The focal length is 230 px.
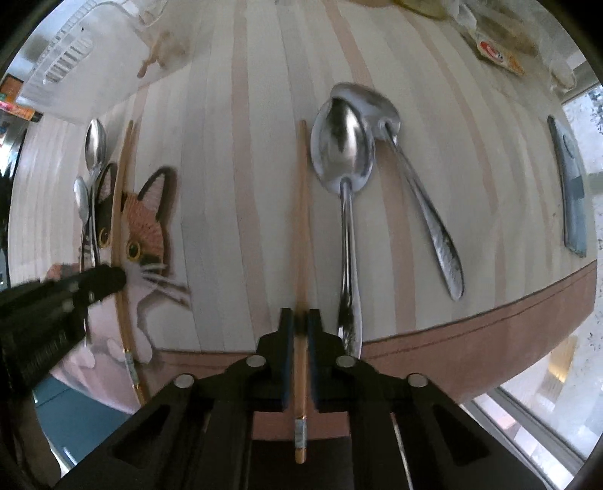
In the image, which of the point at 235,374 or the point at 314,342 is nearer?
the point at 235,374

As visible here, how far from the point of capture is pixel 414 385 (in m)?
0.062

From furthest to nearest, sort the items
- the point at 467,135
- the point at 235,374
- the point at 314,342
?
the point at 467,135
the point at 314,342
the point at 235,374

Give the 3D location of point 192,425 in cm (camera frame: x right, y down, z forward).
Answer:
(-3.3, 5.2, 5.1)

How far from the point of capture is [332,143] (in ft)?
0.389

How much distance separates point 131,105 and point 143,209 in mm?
114

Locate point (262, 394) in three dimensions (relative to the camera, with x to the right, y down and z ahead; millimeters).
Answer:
(-12, 44, 64)

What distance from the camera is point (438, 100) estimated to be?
0.122 metres

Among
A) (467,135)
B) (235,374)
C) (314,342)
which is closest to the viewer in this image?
(235,374)

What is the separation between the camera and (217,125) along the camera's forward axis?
13.0cm

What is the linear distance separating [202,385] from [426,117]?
0.632 feet

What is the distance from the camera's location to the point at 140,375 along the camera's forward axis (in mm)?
138

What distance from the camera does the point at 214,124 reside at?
0.427 feet

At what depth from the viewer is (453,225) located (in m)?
0.121

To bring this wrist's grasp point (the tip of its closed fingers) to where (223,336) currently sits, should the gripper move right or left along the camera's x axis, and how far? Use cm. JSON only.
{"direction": "left", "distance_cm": 4.8}

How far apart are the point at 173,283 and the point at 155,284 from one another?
0.055 ft

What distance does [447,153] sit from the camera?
4.79 inches

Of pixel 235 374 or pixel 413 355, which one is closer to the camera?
pixel 235 374

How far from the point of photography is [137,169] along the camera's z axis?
0.134m

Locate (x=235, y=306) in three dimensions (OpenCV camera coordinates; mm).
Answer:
(-38, 30, 130)

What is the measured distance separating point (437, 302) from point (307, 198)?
0.326 feet

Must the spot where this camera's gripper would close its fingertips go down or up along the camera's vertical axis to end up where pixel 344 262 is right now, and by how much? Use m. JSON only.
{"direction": "up", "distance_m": 0.033}

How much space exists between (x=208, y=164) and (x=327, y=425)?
7.65 inches

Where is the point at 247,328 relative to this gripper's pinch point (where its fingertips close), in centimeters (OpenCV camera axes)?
(-3.2, 0.7, 0.1)

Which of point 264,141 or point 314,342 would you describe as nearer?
point 314,342

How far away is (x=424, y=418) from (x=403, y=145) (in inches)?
5.52

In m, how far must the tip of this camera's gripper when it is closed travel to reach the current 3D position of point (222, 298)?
0.048
